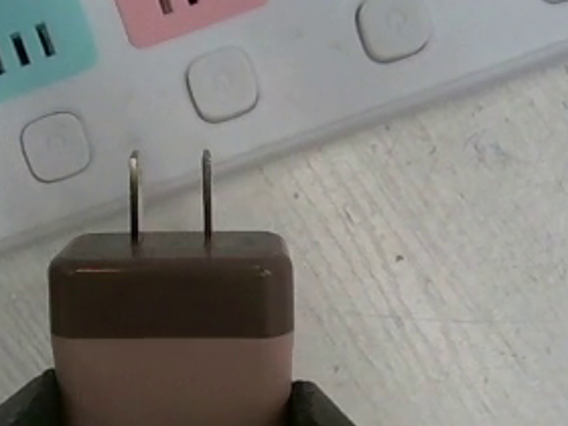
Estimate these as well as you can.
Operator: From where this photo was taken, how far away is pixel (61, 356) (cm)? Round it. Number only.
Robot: 13
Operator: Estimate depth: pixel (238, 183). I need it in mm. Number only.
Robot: 219
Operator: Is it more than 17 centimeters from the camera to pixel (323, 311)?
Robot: Yes
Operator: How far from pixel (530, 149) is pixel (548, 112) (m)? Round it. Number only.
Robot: 0.01
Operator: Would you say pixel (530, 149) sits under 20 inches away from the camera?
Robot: Yes
